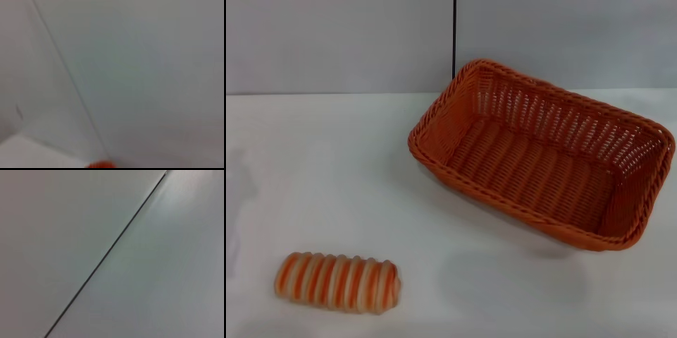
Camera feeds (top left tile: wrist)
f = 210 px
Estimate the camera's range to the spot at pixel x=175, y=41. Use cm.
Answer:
Around 25.8 cm
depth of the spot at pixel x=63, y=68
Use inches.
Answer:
Around 16.7 in
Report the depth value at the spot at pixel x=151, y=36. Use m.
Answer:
Around 0.273 m
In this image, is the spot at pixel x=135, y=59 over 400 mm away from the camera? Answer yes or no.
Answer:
No
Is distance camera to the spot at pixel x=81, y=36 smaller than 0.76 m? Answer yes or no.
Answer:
Yes
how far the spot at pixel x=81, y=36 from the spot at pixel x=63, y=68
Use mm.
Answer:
Around 99 mm
